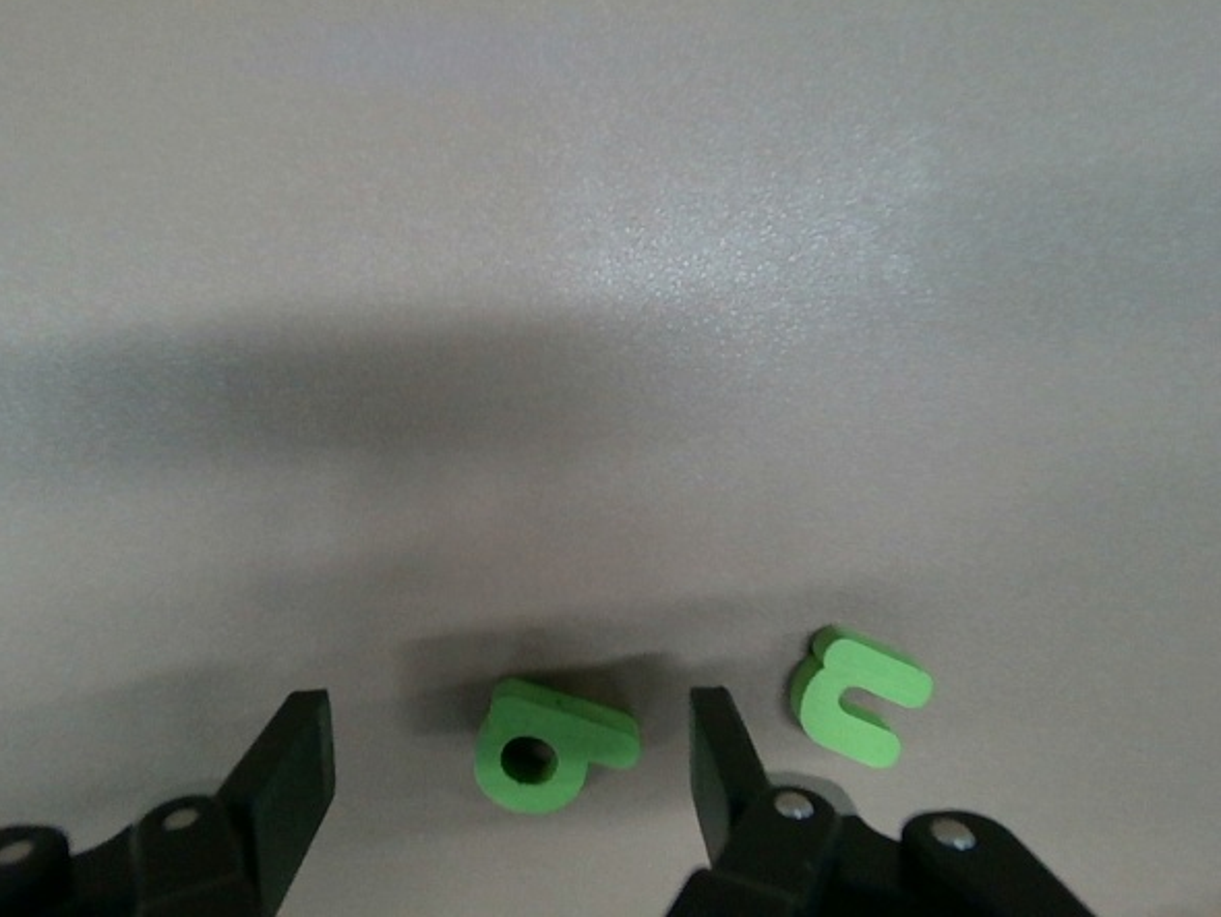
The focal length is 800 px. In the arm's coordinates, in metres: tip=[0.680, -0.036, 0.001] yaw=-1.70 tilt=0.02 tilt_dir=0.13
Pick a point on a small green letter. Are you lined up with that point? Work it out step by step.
Small green letter: pixel (543, 735)
Going straight down, the gripper lands at: (510, 715)
Error right in the picture ~ 0.007 m
Error up in the picture ~ -0.004 m
Picture right, in the arm's axes = (cos(yaw), sin(yaw)) = (cos(-1.70), sin(-1.70)) = (-0.129, -0.992)
Picture up, in the arm's axes = (-sin(yaw), cos(yaw)) = (0.992, -0.129)
Move = error right * picture right + error up * picture up = 0.007 * (-0.129, -0.992) + (-0.004) * (0.992, -0.129) = (-0.005, -0.006) m
New position = tip + move = (0.680, -0.036) + (-0.005, -0.006) = (0.675, -0.042) m
Length of the move = sqrt((-0.005)**2 + (-0.006)**2) = 0.008 m
Lined up (within 0.02 m)? 0.008 < 0.02, so yes
